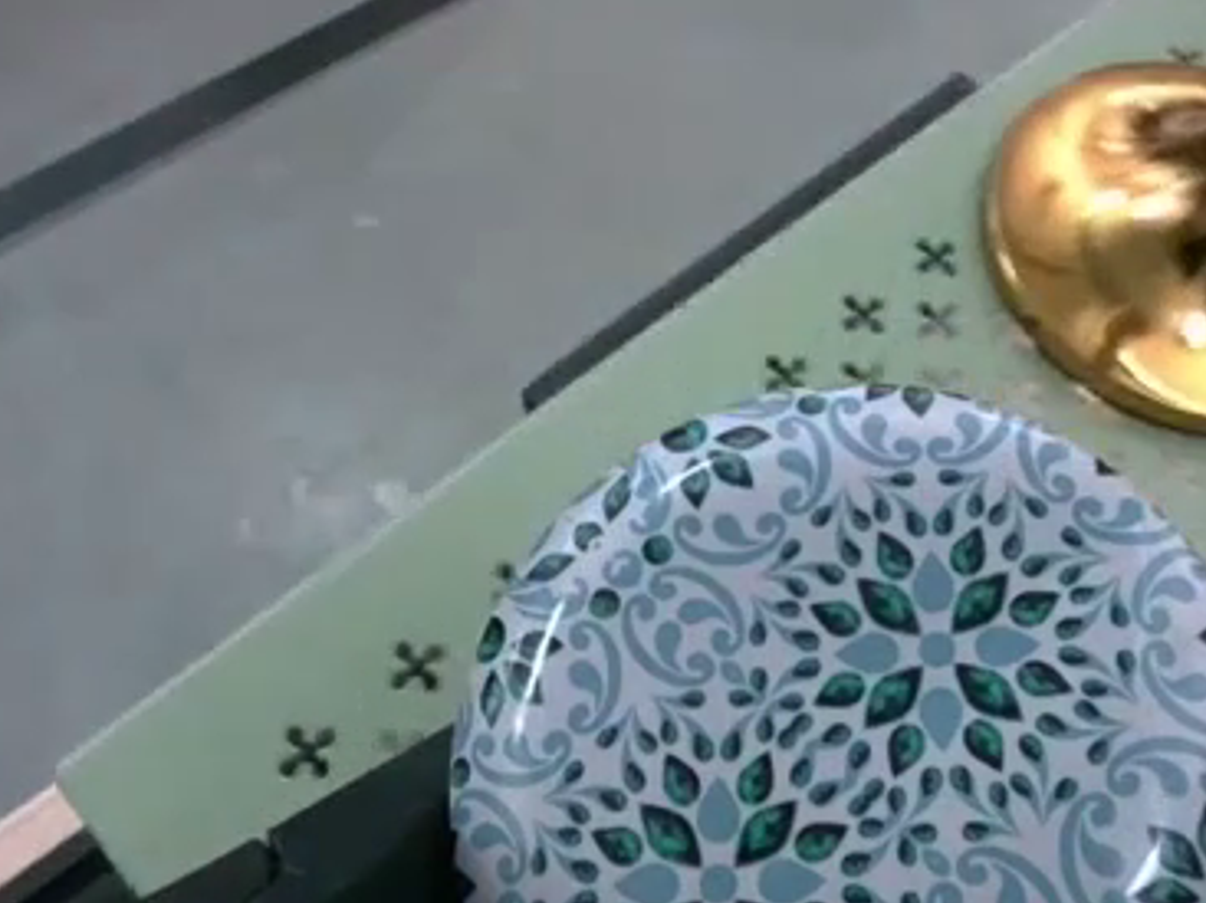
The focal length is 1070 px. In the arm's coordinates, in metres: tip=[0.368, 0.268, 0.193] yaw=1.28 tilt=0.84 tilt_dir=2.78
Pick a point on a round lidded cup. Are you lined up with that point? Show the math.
Round lidded cup: at (869, 773)
Going straight down, the gripper lands at: (847, 752)
Offset right in the image: about -0.004 m
Offset up in the image: about -0.012 m
Image right, in the arm's axes = (cos(yaw), sin(yaw)) = (cos(1.28), sin(1.28)) = (0.287, 0.958)
Image up, in the arm's axes = (-sin(yaw), cos(yaw)) = (-0.958, 0.287)
Move = offset right * image right + offset up * image up = -0.004 * (0.287, 0.958) + (-0.012) * (-0.958, 0.287) = (0.010, -0.007) m
Goal = tip + move = (0.368, 0.268) + (0.010, -0.007) = (0.378, 0.261) m
Length of the move = sqrt(0.010^2 + (-0.007)^2) = 0.012 m
Lined up (within 0.02 m)? 0.012 < 0.02, so yes
